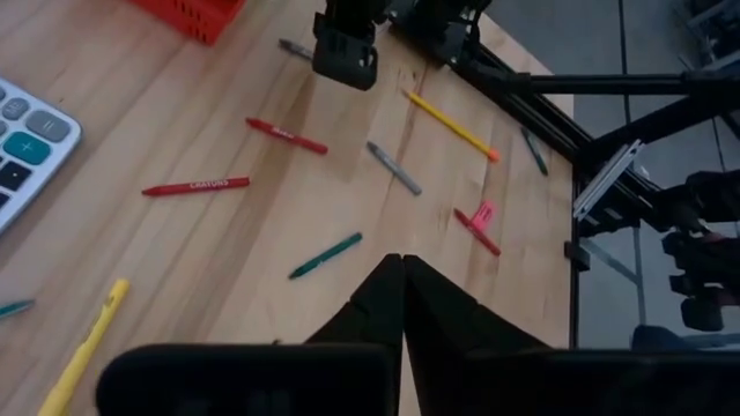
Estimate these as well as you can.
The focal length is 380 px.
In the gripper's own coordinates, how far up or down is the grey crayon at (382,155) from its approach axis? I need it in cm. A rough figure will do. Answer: 3 down
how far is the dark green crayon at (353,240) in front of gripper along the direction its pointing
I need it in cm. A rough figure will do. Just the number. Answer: 26
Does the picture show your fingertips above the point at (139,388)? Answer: yes
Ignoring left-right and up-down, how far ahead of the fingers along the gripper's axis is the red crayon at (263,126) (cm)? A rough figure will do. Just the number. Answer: 28
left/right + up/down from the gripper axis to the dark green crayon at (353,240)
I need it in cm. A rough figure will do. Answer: 3 left and 11 down
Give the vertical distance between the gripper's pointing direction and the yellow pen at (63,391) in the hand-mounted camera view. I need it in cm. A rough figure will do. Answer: 14 down
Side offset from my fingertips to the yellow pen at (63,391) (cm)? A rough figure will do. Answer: 21 left
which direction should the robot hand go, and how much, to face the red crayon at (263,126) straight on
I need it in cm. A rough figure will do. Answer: 12 left and 1 up
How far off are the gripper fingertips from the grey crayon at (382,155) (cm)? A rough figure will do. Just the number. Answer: 34
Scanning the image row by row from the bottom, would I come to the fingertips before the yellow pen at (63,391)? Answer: no
